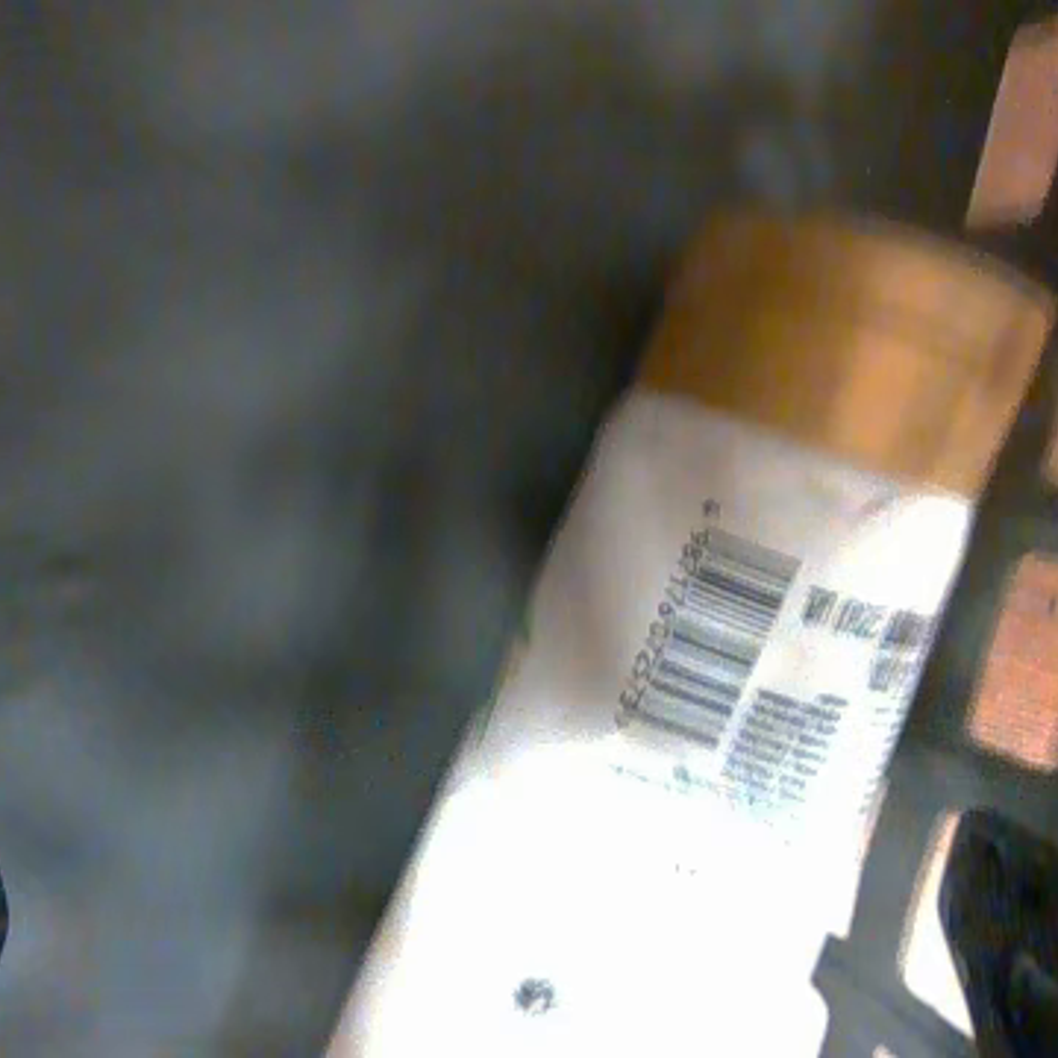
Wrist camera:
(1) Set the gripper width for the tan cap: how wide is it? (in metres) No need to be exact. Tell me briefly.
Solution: 0.03m
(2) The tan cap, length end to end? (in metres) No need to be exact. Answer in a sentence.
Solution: It's about 0.05m long.
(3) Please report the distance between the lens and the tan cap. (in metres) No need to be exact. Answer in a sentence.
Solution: It's roughly 0.12m from the lens.
